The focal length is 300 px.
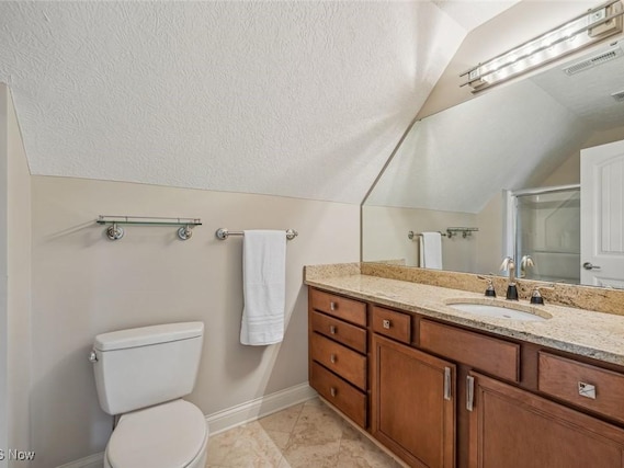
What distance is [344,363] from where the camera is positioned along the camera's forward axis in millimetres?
1766

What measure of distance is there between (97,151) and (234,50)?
0.77 m

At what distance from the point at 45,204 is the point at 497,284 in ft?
7.36

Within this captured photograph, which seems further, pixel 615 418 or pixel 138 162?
pixel 138 162

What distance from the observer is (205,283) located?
180cm

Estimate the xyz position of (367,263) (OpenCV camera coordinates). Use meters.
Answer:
(0.44, 0.23, 2.36)

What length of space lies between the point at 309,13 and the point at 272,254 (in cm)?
125

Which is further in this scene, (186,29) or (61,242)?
(61,242)

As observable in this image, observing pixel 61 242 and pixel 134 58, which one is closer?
pixel 134 58

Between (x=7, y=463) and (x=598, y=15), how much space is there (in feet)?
9.16

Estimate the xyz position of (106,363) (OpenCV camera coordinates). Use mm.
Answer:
(-894, 567, 1363)

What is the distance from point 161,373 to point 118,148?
107cm

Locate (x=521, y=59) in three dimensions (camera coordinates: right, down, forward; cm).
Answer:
(104, -86, 145)

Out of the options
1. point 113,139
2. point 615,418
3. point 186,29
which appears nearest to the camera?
point 615,418

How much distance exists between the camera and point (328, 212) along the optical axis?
2.23m

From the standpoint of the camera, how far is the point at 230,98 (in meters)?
1.42

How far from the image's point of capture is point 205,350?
5.92ft

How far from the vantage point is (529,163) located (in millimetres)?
1489

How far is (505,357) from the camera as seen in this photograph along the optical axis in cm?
102

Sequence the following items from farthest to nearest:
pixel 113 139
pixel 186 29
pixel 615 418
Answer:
pixel 113 139 → pixel 186 29 → pixel 615 418

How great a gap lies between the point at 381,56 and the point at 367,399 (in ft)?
5.87

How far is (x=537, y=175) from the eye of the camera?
4.71 feet

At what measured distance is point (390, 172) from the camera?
218 cm
